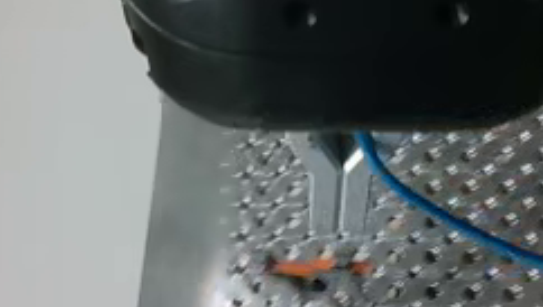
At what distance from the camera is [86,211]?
0.434 metres

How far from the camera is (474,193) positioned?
37.8 cm

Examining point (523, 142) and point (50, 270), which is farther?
point (50, 270)

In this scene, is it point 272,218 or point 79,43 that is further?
point 79,43

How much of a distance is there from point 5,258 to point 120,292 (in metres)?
0.083

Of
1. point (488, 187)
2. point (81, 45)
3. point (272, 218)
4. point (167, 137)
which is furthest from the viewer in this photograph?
point (81, 45)

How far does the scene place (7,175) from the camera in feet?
1.500

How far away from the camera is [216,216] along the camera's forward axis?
41.2 centimetres

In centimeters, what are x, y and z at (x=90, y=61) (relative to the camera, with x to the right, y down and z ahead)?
(-12.5, -6.4, 47.8)

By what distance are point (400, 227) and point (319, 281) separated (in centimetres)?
5.5

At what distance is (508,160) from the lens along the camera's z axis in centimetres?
38.1

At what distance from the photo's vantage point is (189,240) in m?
0.411

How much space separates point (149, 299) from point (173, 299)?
0.016 metres

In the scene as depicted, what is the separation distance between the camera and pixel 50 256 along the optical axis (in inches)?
16.87

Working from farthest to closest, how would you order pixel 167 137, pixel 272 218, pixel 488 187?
pixel 167 137 > pixel 272 218 > pixel 488 187

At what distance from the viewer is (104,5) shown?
0.494 m

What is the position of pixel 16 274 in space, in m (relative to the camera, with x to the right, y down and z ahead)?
(-0.159, 0.076, 0.429)

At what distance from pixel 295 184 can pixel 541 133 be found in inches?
5.64

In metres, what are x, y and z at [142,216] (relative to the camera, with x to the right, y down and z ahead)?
(-0.080, 0.039, 0.424)

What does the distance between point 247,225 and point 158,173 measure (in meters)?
0.070

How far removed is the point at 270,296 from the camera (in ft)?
1.269

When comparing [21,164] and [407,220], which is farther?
[21,164]

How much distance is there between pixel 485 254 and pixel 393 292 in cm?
5.4
